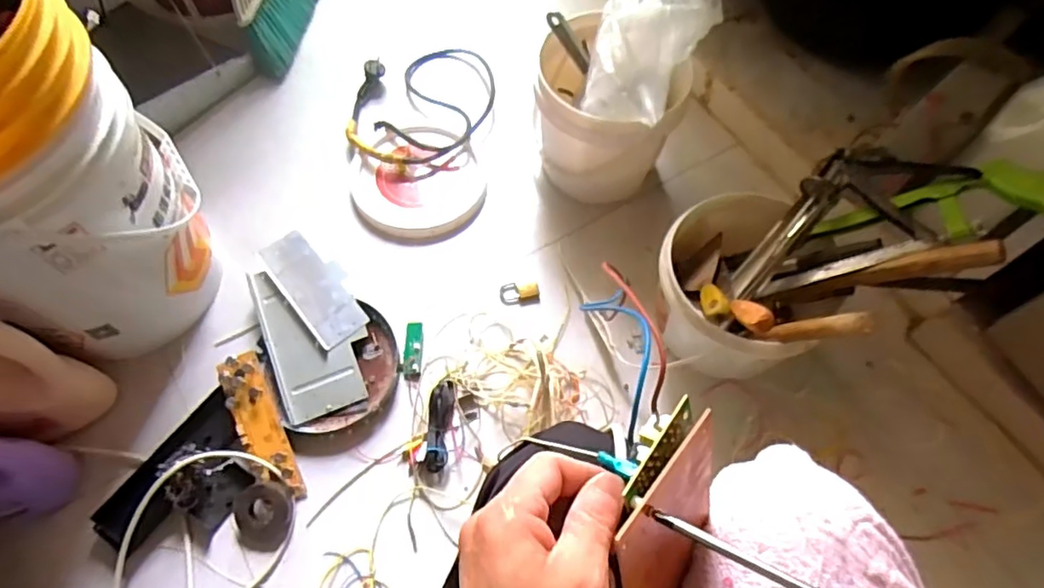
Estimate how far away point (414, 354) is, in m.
0.86
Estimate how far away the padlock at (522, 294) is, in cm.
92.1
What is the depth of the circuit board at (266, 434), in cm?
79.9
